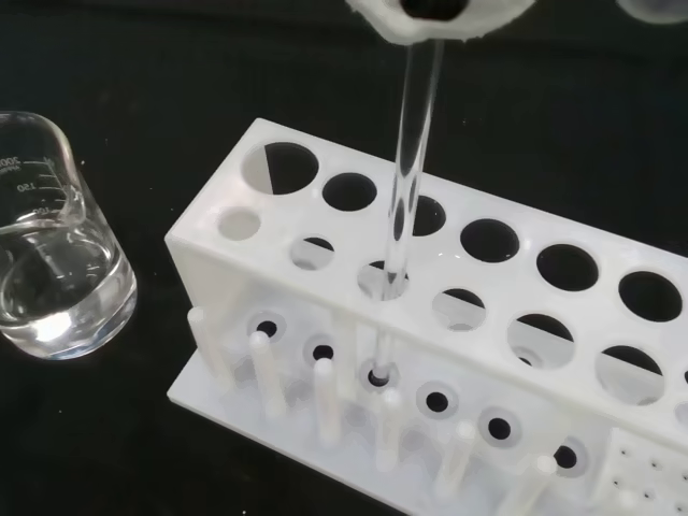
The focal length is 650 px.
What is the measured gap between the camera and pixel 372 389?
303 millimetres

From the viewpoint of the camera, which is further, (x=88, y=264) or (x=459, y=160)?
(x=459, y=160)

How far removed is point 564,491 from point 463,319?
3.39 inches

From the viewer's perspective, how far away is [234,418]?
296 millimetres

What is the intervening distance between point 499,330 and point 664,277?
65 millimetres

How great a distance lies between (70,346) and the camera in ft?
1.014

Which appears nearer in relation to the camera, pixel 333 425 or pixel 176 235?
pixel 176 235

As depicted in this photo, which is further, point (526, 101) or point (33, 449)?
point (526, 101)

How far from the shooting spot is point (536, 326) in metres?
0.323

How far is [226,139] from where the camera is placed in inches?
15.71

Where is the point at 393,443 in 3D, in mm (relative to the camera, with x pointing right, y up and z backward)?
(18, -73, -260)

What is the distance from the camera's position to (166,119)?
41.0 centimetres

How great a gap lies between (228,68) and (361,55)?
0.089 meters

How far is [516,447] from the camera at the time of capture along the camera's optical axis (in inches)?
11.23

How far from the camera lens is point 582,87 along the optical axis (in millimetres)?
420

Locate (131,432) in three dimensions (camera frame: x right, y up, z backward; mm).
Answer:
(-96, -78, -296)

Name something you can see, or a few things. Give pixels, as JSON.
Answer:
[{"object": "rack", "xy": [473, 324]}]

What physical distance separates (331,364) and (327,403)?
0.081ft
